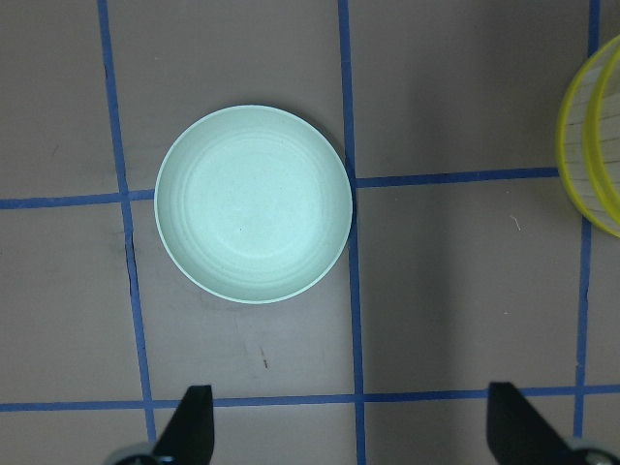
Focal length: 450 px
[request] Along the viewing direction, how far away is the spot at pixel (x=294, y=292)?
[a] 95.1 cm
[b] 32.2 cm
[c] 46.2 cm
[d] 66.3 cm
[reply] [c] 46.2 cm
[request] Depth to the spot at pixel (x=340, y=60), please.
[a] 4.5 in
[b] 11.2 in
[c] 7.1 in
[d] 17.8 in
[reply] [d] 17.8 in
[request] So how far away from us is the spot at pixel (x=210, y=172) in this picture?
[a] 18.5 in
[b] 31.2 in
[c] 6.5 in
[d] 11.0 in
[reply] [a] 18.5 in
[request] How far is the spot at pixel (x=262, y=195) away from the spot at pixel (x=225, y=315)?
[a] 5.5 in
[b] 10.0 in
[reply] [a] 5.5 in
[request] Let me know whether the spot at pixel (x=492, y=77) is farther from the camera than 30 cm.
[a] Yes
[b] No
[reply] [a] Yes
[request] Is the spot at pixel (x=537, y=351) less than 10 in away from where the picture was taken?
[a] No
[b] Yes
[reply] [a] No
